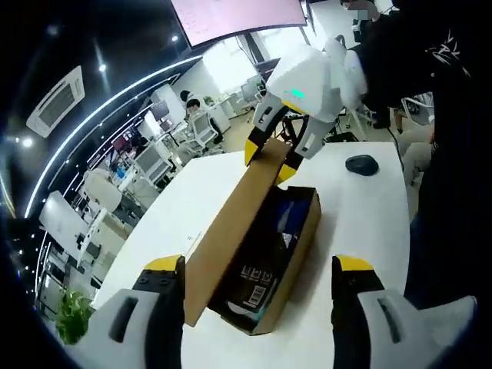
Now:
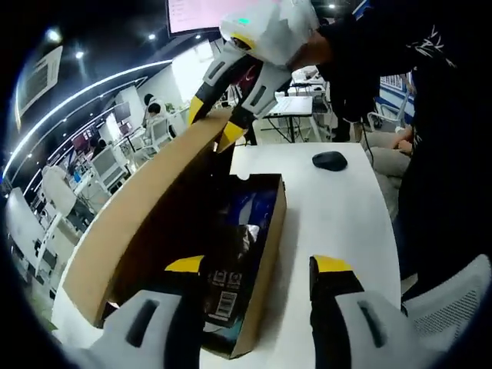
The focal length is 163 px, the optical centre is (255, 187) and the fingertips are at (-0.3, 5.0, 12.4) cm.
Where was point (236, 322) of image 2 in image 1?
[261, 309]
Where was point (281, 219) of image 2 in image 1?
[314, 226]
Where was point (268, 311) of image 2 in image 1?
[292, 302]
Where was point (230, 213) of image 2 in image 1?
[270, 221]
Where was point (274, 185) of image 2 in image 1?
[308, 197]
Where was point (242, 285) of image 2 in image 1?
[271, 282]
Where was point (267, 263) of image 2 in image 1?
[295, 264]
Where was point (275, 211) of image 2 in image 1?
[307, 221]
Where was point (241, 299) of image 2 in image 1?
[268, 293]
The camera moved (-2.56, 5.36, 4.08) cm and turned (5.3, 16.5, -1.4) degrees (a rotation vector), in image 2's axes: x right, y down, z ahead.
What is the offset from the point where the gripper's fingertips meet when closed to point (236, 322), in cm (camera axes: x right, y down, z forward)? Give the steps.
Match in image 1: (261, 309)
Lens distortion: too large to triangulate
Depth ≈ 13.3 cm
Right of the camera ≈ -2.1 cm
Down from the camera ≈ 15.0 cm
Offset = (right, down, depth) - fingertips = (-2.1, 15.0, 13.3) - (-0.3, 5.0, 12.4) = (-1.8, 10.0, 0.9) cm
Between the fingers? no
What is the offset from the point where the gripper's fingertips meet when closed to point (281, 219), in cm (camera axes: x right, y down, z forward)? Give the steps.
Match in image 1: (314, 226)
Lens distortion: too large to triangulate
Depth ≈ 28.8 cm
Right of the camera ≈ 4.7 cm
Down from the camera ≈ 5.8 cm
Offset = (right, down, depth) - fingertips = (4.7, 5.8, 28.8) - (-0.3, 5.0, 12.4) = (5.0, 0.8, 16.4) cm
Between the fingers? no
